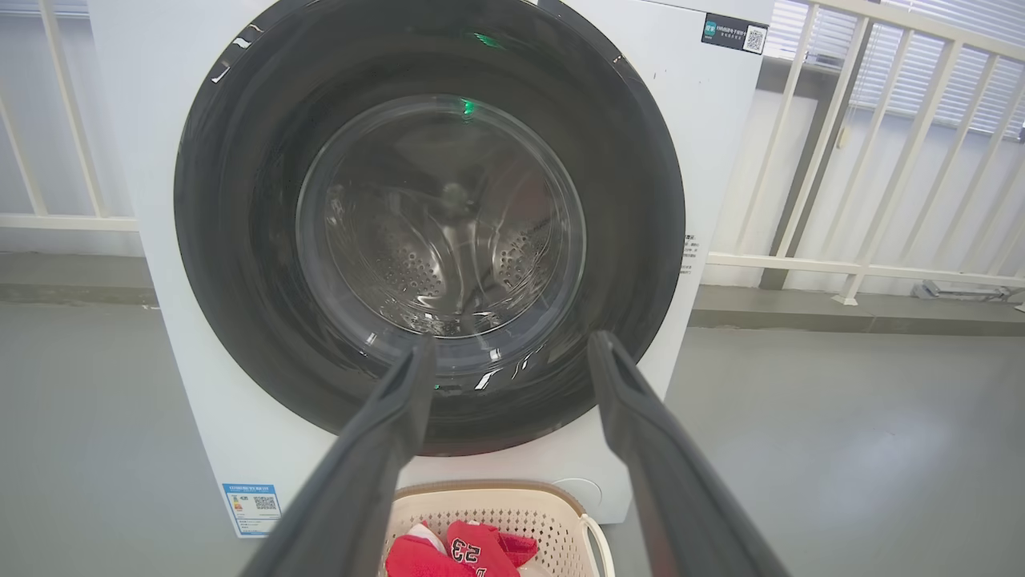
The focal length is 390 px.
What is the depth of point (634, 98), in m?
0.330
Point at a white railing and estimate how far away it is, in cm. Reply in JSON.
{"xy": [98, 221], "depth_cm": 111.7}
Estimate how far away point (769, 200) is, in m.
1.556
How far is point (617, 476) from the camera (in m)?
0.593
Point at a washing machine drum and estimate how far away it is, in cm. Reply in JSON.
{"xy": [428, 189], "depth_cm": 42.7}
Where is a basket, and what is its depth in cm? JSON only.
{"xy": [532, 510], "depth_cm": 56.6}
